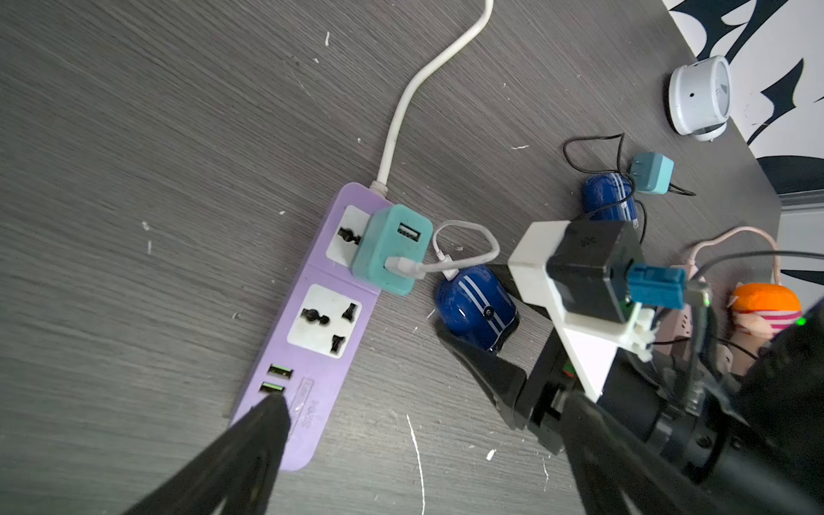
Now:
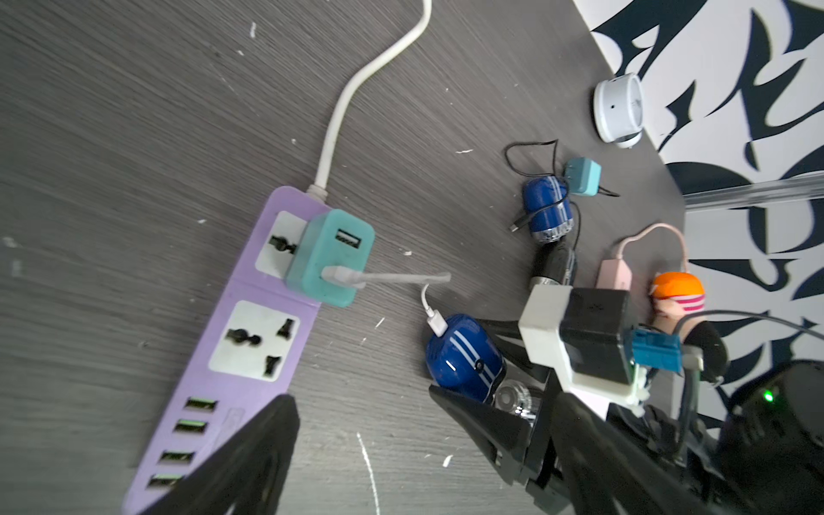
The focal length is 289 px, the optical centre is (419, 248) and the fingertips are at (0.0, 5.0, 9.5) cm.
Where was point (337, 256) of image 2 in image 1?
[399, 248]
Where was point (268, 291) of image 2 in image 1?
[335, 277]
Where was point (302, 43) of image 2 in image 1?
[369, 47]
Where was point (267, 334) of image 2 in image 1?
[334, 316]
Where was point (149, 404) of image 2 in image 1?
[240, 366]
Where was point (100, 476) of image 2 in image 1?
[203, 421]
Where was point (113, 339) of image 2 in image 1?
[214, 310]
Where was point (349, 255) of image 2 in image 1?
[410, 248]
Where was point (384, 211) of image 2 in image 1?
[438, 207]
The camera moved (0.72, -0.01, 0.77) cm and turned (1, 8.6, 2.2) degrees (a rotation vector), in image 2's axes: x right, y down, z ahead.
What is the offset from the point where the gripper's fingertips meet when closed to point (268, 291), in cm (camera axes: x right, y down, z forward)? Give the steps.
Match in image 1: (335, 277)
Lens distortion: small
Corrected for the turn = (335, 277) rotated by (-1, -8.6, -2.2) degrees = (287, 288)
Disparity in x = 287 − 268 = 19 px
Pixels from centre = 287 − 419 = -132 px
Depth = (focal length × move right − pixels from centre × move ahead) ÷ disparity = (289 × 0.72 − (-132) × 0.77) ÷ 19 = (208.08 − (-101.64)) ÷ 19 = 309.72 ÷ 19 = 16.3 cm
Right of the camera ≈ -8.6 cm
Down from the camera ≈ 2.3 cm
Offset = (right, down, depth) − fingertips = (-8.6, 2.3, 16.3) − (0.0, 5.0, 9.5) = (-8.6, -2.7, 6.8) cm
If I closed now, would that point be between the fingertips? no
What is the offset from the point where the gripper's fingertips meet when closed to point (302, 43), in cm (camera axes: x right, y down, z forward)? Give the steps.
Match in image 1: (369, 47)
Lens distortion: small
Corrected for the turn = (369, 47) rotated by (-1, -8.6, -2.2) degrees = (316, 49)
Disparity in x = 316 − 302 = 14 px
Pixels from centre = 316 − 419 = -103 px
Depth = (focal length × move right − pixels from centre × move ahead) ÷ disparity = (289 × 0.72 − (-103) × 0.77) ÷ 14 = (208.08 − (-79.31)) ÷ 14 = 287.39 ÷ 14 = 20.5 cm
Right of the camera ≈ -8.3 cm
Down from the camera ≈ -13.7 cm
Offset = (right, down, depth) − fingertips = (-8.3, -13.7, 20.5) − (0.0, 5.0, 9.5) = (-8.3, -18.7, 11.0) cm
If I closed now, would that point be between the fingertips? no
